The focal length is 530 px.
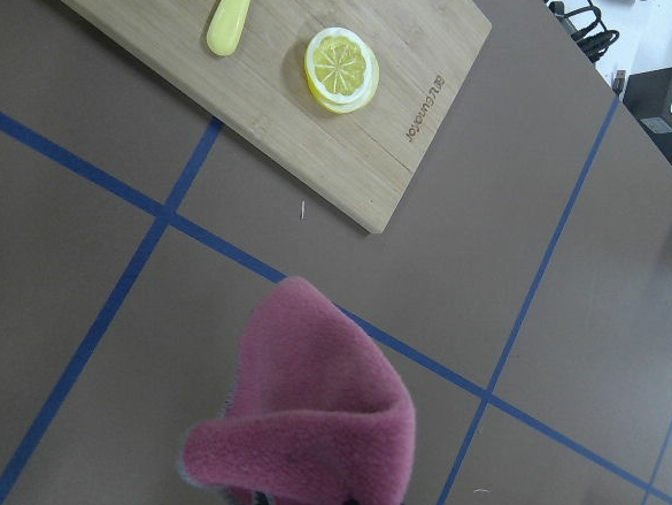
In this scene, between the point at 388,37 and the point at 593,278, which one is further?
the point at 593,278

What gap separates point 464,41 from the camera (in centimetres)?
50.1

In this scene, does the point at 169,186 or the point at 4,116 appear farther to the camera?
the point at 169,186

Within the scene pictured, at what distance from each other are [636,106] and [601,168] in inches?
9.71

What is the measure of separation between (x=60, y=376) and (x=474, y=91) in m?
0.440

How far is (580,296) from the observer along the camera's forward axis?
2.126 feet

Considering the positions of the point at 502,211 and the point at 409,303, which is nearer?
the point at 409,303

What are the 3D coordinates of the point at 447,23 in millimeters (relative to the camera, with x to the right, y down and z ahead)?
(102, -210, 488)

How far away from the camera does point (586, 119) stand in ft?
2.047

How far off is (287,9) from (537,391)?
49.0 centimetres

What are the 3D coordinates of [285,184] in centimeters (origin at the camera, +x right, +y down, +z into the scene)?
(-4.1, -5.5, 43.5)

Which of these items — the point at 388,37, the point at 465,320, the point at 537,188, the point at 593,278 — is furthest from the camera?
the point at 593,278

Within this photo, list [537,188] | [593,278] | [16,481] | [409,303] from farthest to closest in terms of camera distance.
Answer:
1. [593,278]
2. [537,188]
3. [409,303]
4. [16,481]

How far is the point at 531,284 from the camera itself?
23.64 inches

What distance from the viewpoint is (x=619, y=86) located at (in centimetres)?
81.3

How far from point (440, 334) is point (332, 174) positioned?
0.675 feet

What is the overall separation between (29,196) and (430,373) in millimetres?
382

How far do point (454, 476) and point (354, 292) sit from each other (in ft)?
0.797

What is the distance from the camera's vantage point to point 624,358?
2.330 feet

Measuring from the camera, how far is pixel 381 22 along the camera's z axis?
45.0cm

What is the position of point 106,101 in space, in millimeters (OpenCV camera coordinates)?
(-155, -102, 360)

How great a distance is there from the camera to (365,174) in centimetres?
45.7

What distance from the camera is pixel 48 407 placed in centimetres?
36.0
